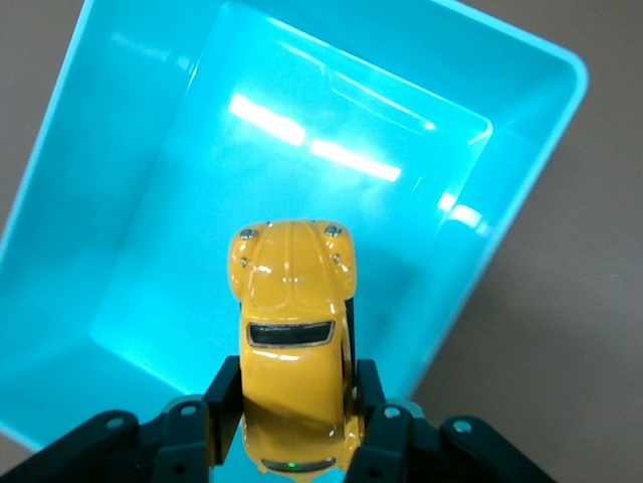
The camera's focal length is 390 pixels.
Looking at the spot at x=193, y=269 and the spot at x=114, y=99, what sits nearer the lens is the spot at x=114, y=99.
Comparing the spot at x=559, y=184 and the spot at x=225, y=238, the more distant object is the spot at x=225, y=238.
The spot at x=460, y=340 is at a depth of 29.1 cm.
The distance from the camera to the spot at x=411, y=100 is 27.6 cm.
